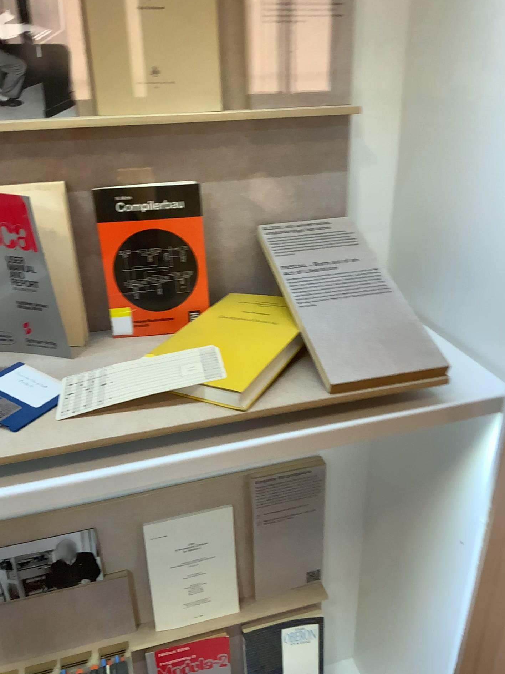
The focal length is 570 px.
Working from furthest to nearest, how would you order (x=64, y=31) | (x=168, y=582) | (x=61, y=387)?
(x=168, y=582)
(x=64, y=31)
(x=61, y=387)

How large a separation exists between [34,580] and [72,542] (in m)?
0.10

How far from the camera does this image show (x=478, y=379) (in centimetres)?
73

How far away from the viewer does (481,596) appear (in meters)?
0.83

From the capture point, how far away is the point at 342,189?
0.88 m

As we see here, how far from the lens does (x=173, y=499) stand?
1.06 meters

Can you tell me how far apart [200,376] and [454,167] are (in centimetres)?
45

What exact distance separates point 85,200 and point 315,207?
34 cm

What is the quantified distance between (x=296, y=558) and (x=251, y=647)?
8.3 inches

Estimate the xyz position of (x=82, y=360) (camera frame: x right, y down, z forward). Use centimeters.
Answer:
(-22, 3, 75)

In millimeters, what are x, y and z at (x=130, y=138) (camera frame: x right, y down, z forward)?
(-162, -264, 754)

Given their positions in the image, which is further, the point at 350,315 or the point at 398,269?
the point at 398,269

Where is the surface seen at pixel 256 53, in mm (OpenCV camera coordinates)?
(5, -378, 754)

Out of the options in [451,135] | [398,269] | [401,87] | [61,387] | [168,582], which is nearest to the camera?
[61,387]

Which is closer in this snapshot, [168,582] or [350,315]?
[350,315]

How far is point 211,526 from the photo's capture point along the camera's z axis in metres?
1.09

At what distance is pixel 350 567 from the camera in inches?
51.1

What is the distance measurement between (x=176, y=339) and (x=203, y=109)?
30 centimetres

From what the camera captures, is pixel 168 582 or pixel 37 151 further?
pixel 168 582

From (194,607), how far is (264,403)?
2.28 ft

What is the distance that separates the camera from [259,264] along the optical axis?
0.87 meters

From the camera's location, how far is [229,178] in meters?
0.79

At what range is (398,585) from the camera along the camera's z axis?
1.11 meters
